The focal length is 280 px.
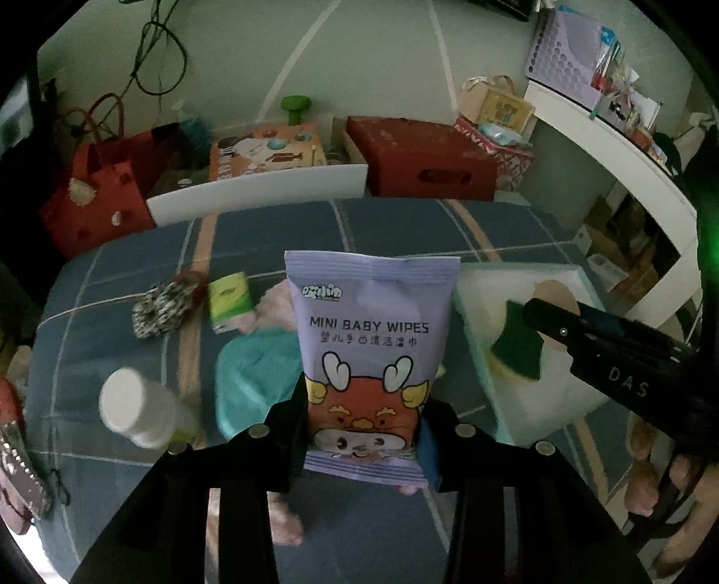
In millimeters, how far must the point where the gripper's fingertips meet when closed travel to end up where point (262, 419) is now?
80

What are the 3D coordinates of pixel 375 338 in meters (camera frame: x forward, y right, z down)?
(0.083, 0.005, 0.009)

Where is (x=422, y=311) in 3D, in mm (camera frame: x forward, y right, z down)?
(83, 20, 1)

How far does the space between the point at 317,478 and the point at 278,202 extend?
16.51 inches

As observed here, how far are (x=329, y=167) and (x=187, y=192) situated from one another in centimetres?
25.0

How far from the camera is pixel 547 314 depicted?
0.14m

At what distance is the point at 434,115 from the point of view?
65.1cm

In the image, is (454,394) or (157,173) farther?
(157,173)

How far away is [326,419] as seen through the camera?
0.09m

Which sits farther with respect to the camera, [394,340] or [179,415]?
[179,415]

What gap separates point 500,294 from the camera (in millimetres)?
348

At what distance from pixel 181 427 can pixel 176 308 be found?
0.401 feet

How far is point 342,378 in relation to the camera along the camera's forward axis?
85 mm

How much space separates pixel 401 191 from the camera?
54.2cm

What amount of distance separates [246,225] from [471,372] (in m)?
0.37

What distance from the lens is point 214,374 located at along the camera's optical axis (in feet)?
0.83

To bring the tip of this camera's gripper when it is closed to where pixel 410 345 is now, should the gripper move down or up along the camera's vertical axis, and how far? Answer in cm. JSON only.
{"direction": "up", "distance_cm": 2.3}

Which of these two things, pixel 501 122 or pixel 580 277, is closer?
pixel 580 277

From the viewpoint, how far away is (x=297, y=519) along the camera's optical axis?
0.571 feet

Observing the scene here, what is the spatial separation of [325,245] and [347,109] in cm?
49.7

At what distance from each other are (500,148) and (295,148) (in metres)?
0.53

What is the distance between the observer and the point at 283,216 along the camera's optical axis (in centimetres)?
39.7

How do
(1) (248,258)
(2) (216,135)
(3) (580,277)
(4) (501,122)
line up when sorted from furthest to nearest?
1. (4) (501,122)
2. (2) (216,135)
3. (3) (580,277)
4. (1) (248,258)

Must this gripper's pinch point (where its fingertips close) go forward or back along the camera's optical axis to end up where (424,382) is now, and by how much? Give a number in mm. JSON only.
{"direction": "back", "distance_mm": 44}

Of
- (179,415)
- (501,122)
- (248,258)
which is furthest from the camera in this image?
(501,122)

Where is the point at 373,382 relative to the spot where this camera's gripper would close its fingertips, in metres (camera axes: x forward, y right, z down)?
(-0.046, 0.005, -0.012)

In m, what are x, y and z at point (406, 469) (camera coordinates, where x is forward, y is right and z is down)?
(0.096, 0.019, 0.064)
